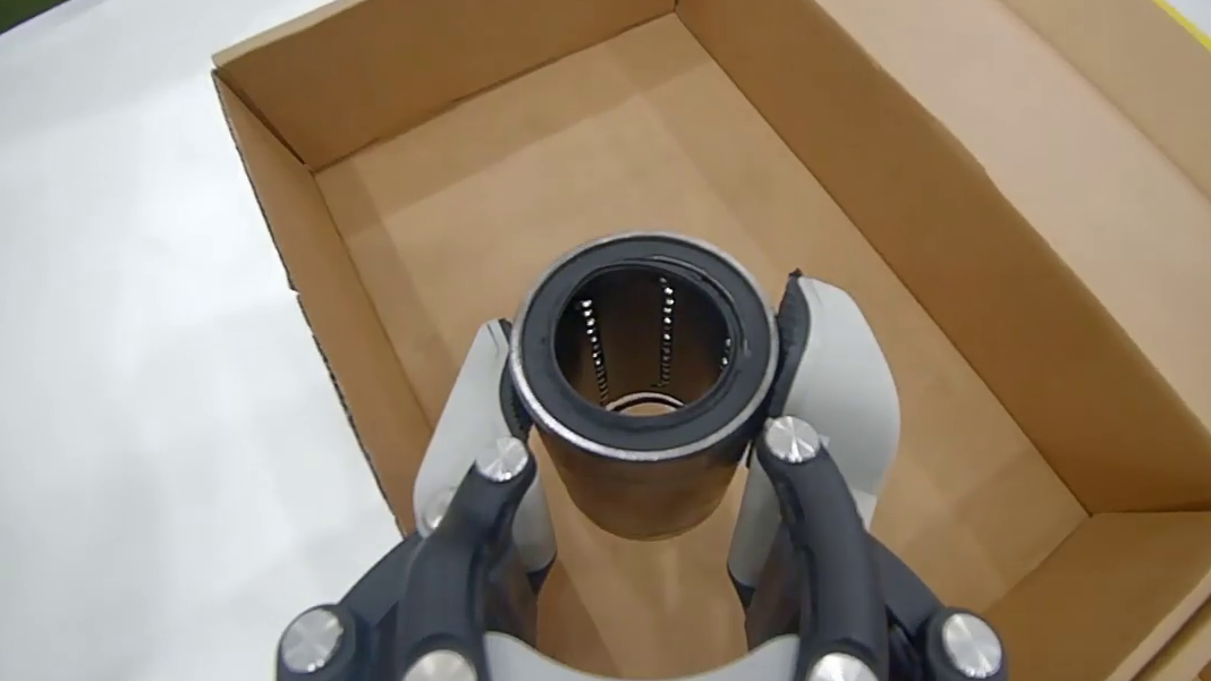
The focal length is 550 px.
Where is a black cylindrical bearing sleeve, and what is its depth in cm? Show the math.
Position in the image: (640, 437)
Edge pixels: (543, 437), (774, 316)
Apparent span = sqrt((774 - 543)^2 + (437 - 316)^2) = 261 px
Physical span ≈ 5.1 cm
Depth = focal length * physical span / apparent span = 550 * 5.1 / 261 = 10.7 cm
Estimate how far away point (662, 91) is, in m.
0.270
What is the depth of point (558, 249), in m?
0.239
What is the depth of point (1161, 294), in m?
0.176
